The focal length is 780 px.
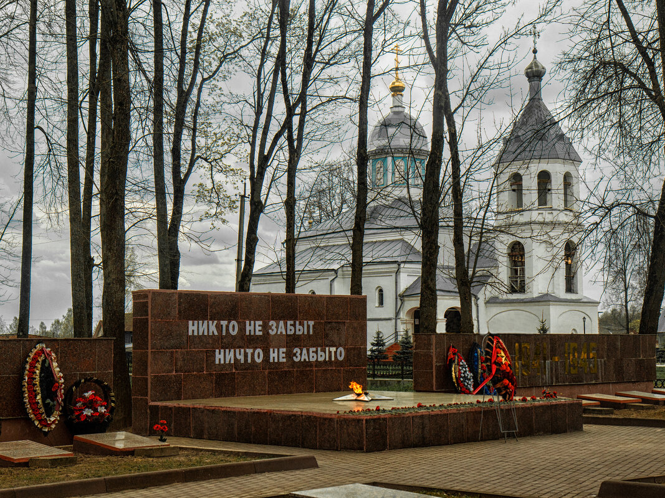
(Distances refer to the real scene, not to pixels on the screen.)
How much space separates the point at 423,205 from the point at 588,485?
32.5 ft

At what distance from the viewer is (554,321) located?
48593 millimetres

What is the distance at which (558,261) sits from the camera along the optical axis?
54.9ft

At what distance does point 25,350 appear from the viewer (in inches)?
430

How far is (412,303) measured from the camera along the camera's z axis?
154 feet

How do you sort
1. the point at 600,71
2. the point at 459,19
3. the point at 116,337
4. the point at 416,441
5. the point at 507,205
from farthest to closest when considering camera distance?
the point at 507,205 > the point at 459,19 > the point at 600,71 > the point at 116,337 > the point at 416,441

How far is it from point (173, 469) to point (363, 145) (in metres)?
11.7

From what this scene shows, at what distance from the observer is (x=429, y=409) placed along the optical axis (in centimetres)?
1103

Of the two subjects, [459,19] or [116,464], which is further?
[459,19]

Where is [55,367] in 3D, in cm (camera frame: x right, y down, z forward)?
(-393, 168, 1101)

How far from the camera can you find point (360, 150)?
720 inches

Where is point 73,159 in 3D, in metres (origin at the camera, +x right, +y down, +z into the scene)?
(-5.63, -1.96, 16.87)

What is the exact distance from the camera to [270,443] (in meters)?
10.6

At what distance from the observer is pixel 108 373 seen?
11.8 metres

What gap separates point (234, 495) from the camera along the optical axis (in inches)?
285

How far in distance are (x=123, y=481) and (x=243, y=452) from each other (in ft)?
6.84

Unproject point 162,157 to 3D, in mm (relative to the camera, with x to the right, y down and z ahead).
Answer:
(-3954, -2136, 18061)

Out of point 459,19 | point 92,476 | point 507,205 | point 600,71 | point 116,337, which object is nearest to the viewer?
point 92,476

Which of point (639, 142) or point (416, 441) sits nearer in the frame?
point (416, 441)

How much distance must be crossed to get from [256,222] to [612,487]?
545 inches

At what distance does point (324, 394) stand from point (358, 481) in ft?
22.3

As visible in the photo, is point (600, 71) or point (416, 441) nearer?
point (416, 441)

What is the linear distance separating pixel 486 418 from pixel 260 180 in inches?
406
